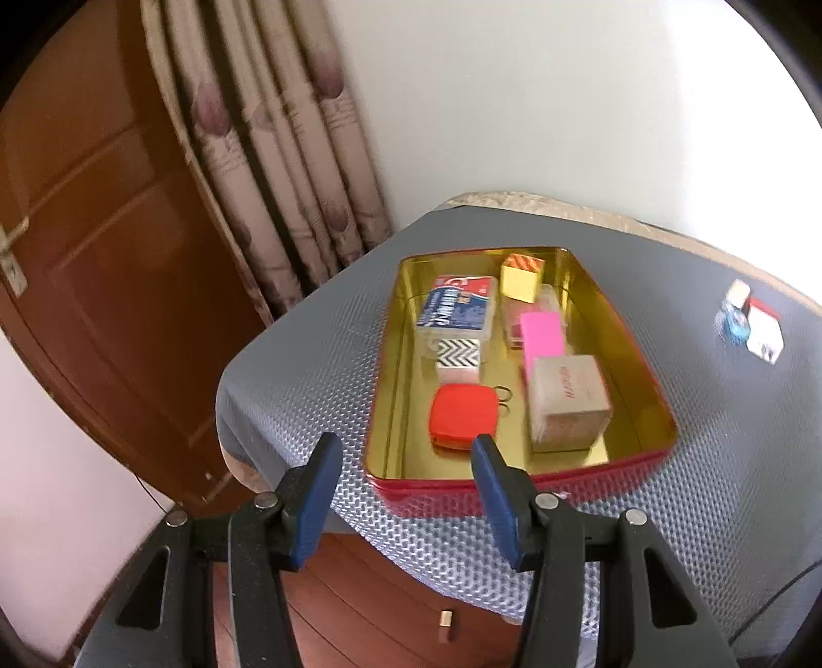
The red square case at [463, 416] is the target; the vertical direction the yellow box at [522, 278] needs to travel in the image is down.
depth from camera, the tan box at [565, 401] vs the yellow box at [522, 278]: closer
to get centred horizontally in the frame, the tan box at [565, 401] needs to go left.
